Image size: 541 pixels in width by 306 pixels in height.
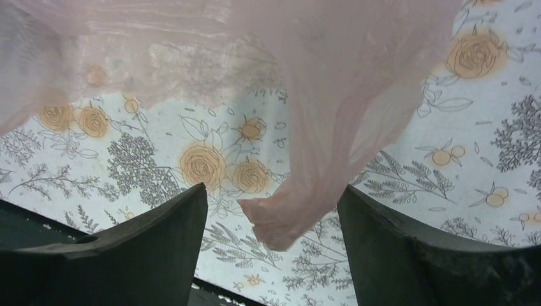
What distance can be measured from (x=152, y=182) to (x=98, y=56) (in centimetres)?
11.2

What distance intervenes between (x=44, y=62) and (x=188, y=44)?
0.441ft

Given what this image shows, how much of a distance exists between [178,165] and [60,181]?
0.128 metres

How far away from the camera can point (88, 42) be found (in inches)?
8.66

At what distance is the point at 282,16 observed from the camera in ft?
0.616

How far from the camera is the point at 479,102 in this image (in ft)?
0.579

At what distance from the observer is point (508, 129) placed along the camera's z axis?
17.7 cm

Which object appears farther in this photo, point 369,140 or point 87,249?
point 369,140

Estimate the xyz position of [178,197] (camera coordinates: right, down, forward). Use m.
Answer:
(-0.042, 0.018, 0.121)

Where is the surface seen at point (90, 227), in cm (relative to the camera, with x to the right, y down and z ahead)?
(-17.8, 7.0, 26.8)

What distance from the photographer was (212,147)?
221 millimetres

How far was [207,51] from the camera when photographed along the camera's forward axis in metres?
0.203

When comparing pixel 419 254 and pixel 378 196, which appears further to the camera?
pixel 378 196

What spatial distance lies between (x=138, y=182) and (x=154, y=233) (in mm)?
179

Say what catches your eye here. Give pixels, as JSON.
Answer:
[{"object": "bag", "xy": [274, 223]}]

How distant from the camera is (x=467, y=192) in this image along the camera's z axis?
191 millimetres

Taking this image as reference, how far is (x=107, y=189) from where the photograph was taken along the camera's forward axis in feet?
0.827

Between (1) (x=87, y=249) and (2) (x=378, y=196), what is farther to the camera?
(2) (x=378, y=196)
